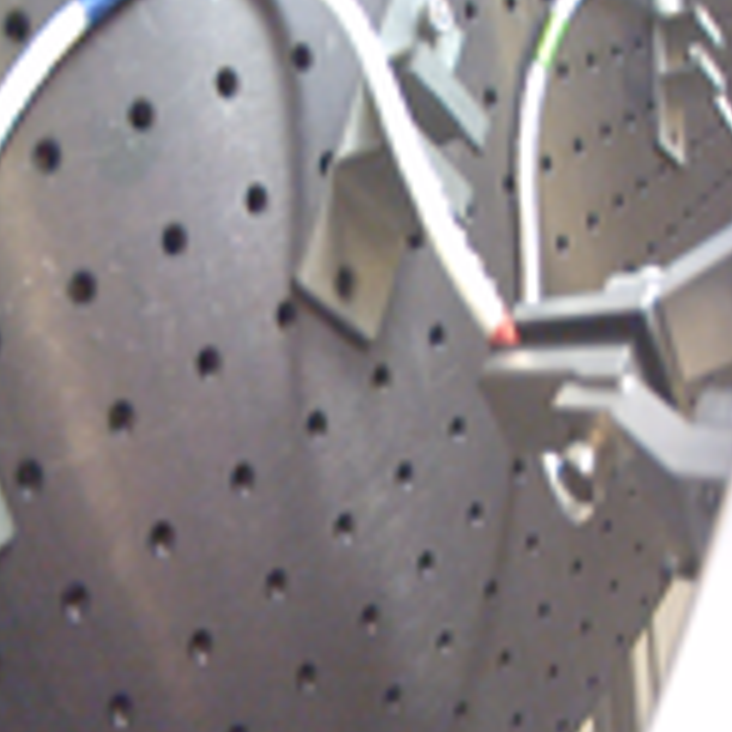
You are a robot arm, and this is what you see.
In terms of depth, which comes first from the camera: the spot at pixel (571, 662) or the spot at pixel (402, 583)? spot at pixel (402, 583)
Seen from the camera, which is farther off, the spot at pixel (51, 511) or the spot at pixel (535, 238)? spot at pixel (535, 238)
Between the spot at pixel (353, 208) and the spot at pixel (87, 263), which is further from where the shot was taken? spot at pixel (353, 208)
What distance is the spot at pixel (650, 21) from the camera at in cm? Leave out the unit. 29.2
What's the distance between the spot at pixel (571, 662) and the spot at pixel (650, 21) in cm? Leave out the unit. 24.3
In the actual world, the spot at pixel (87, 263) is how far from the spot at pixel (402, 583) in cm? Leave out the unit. 11.8
